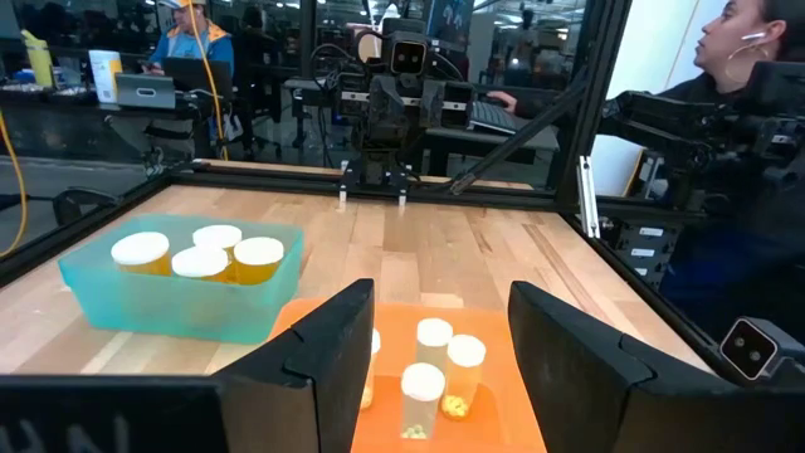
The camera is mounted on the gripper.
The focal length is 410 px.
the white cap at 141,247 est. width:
4.8 centimetres.
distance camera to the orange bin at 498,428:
31.2 centimetres.
